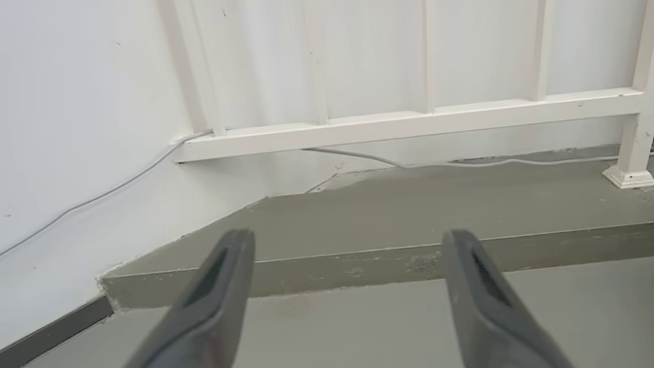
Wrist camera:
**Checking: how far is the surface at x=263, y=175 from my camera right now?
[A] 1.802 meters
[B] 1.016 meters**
[B] 1.016 meters

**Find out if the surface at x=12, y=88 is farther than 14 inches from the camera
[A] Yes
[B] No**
[A] Yes

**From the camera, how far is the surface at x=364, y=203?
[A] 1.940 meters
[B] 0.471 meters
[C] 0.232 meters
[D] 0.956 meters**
[D] 0.956 meters

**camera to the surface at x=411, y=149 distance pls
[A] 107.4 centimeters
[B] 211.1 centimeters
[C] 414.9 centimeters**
[A] 107.4 centimeters

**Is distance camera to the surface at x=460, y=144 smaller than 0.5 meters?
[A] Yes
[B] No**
[B] No

